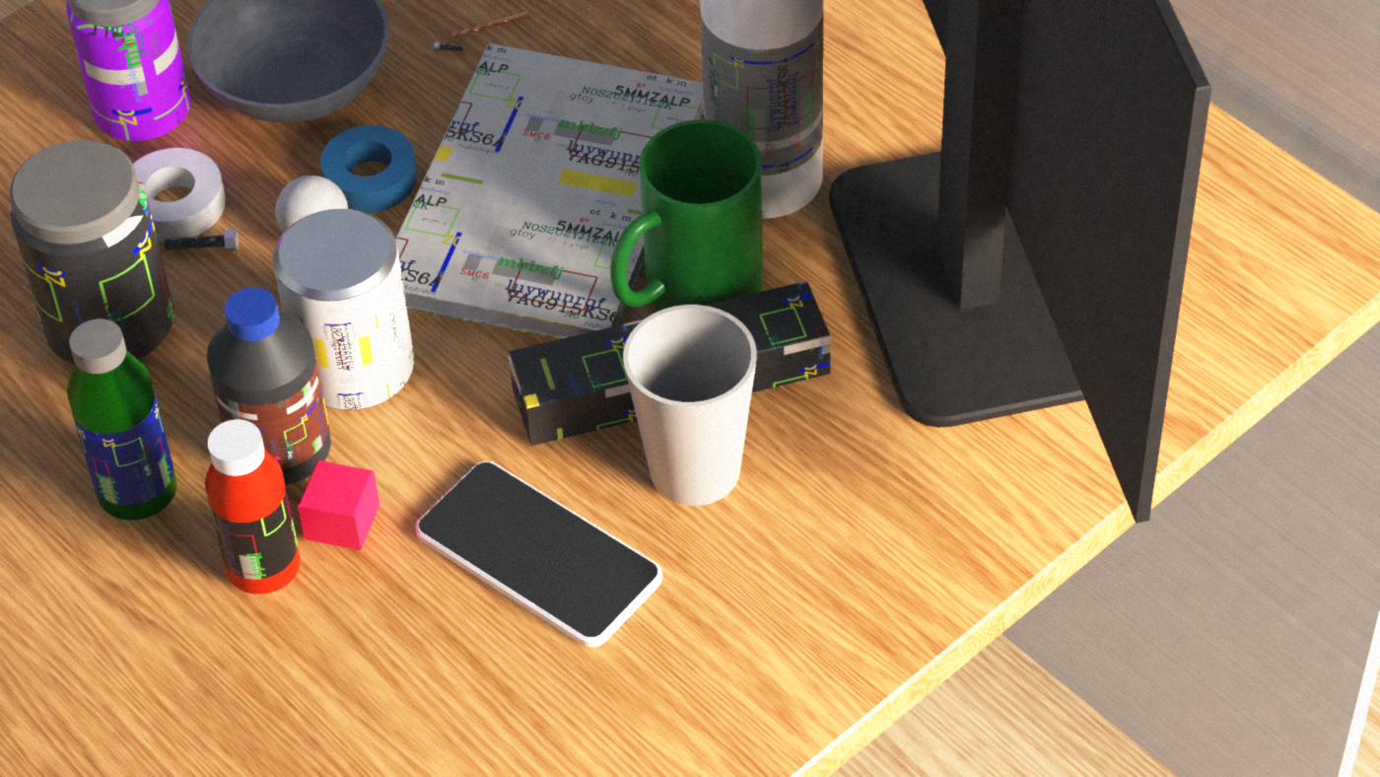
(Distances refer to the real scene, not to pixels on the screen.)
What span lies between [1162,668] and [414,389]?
89.8 cm

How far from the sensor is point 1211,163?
6.489 ft

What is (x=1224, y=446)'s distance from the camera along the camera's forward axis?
73.22 inches

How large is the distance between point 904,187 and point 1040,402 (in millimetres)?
195

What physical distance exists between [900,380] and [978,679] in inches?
34.71

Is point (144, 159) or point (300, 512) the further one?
point (144, 159)

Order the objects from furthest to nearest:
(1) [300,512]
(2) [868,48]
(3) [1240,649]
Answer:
1. (3) [1240,649]
2. (2) [868,48]
3. (1) [300,512]

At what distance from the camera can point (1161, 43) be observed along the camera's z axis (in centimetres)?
145.7

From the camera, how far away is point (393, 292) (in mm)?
1810

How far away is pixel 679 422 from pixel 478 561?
15.0 centimetres

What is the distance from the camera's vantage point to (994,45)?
171.9 cm

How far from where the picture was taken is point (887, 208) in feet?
6.387

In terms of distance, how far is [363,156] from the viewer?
6.549 feet

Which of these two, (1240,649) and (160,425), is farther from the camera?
(1240,649)

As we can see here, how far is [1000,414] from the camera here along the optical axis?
6.044ft

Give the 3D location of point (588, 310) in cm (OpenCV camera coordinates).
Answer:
(-6.3, -4.9, 189.1)

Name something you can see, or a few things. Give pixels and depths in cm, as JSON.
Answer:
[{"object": "bottle", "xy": [250, 510], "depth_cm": 171.6}]

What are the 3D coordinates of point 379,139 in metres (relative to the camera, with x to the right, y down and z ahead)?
(-0.203, -0.163, 1.987)
